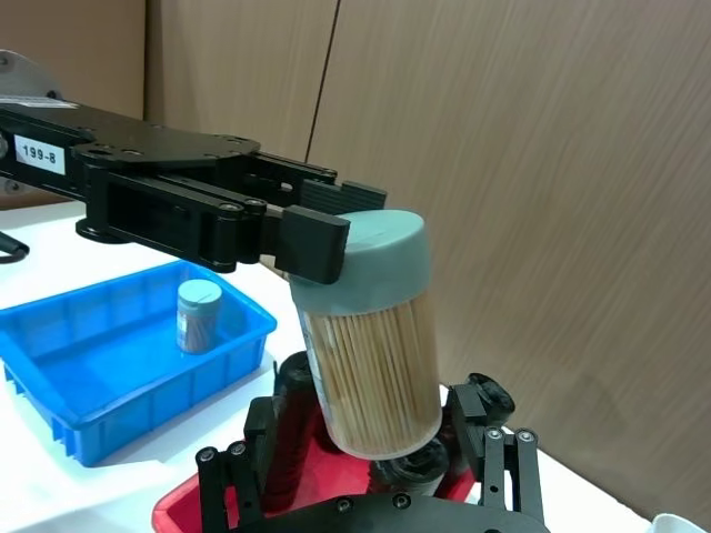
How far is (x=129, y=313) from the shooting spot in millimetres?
545

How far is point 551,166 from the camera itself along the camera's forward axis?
1.532ft

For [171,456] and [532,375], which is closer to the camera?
[171,456]

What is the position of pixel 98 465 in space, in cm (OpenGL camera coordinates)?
(-23.2, -18.1, -39.5)

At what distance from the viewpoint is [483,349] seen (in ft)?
1.88

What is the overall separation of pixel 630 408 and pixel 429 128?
39.6cm

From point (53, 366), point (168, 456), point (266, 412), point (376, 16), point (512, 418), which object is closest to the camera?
point (266, 412)

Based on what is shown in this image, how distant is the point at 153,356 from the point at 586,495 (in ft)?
1.77

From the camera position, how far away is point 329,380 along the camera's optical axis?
0.15 meters

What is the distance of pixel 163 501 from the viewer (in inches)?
12.31

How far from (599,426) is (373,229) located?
1.665ft

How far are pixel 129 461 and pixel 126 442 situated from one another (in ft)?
0.06

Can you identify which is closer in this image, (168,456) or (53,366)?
(168,456)

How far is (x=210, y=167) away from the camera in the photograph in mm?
146

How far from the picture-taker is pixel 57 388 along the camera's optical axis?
0.45 metres

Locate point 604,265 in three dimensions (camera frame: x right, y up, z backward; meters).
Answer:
(0.268, 0.001, -0.462)

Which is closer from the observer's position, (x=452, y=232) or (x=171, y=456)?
(x=171, y=456)

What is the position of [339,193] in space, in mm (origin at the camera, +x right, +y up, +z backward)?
(-5, 29, -173)

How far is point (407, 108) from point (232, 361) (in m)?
0.37

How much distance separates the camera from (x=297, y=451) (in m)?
0.36

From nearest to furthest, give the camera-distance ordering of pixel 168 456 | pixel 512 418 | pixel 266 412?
pixel 266 412 → pixel 168 456 → pixel 512 418

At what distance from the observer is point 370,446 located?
0.15 m

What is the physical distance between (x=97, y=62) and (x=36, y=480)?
0.66m
